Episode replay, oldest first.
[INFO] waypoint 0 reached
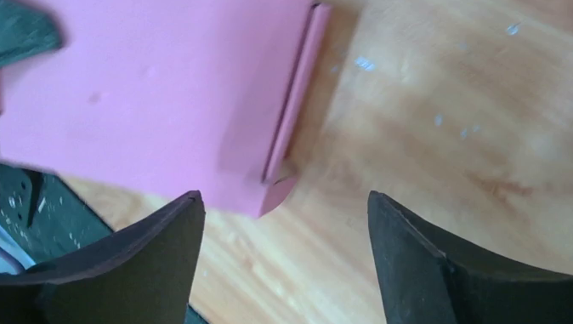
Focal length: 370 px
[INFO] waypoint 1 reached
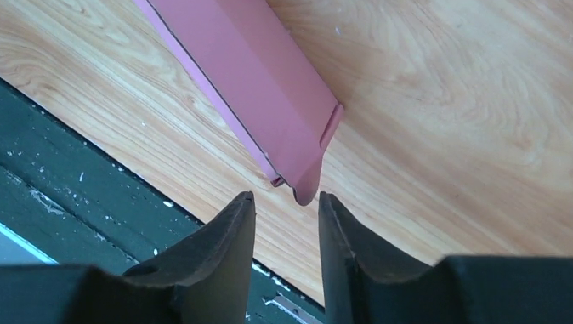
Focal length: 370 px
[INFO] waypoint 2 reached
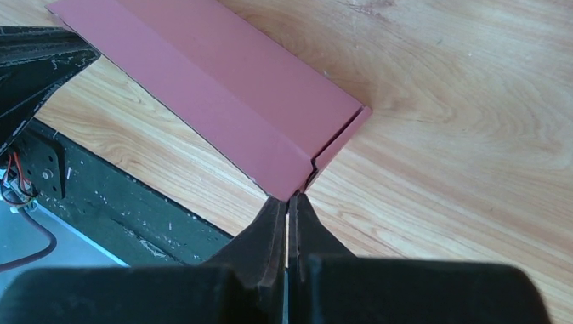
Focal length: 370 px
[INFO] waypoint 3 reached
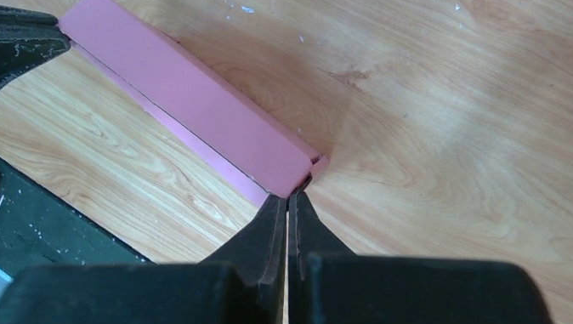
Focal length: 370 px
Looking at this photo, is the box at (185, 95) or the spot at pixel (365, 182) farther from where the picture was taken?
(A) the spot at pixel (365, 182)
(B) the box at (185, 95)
A
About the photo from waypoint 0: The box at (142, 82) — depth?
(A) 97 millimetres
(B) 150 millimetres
B
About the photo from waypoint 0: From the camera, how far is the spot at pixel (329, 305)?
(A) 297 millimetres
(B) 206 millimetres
B
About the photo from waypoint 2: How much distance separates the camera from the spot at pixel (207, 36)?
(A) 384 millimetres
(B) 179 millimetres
B
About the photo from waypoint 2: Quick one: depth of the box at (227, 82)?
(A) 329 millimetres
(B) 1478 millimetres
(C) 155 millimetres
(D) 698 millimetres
C
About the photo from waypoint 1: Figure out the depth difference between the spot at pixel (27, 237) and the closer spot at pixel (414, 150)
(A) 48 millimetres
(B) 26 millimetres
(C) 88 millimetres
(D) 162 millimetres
C
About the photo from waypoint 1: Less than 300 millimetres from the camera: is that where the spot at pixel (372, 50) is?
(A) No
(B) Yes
B
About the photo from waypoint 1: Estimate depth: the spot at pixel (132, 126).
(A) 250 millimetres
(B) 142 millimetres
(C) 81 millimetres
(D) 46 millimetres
A
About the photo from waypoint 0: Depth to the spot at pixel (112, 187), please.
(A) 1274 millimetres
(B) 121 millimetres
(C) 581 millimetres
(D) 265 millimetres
D
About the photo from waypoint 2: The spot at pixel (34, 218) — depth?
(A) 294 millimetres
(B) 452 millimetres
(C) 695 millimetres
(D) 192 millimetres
B
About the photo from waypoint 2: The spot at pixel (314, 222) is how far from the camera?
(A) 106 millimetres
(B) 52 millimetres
A
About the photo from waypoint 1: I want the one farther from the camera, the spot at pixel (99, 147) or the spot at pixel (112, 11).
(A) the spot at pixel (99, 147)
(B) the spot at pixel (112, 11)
A
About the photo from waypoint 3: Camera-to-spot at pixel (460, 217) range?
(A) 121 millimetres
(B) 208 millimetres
B
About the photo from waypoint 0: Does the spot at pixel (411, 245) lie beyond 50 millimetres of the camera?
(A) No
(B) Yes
B
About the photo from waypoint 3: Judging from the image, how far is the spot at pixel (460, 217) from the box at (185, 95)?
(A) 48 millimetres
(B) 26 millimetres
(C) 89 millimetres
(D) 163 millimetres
D
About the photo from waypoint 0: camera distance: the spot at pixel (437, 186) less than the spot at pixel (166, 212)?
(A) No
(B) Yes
A
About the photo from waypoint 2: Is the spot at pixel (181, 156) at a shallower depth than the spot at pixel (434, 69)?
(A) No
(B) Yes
A
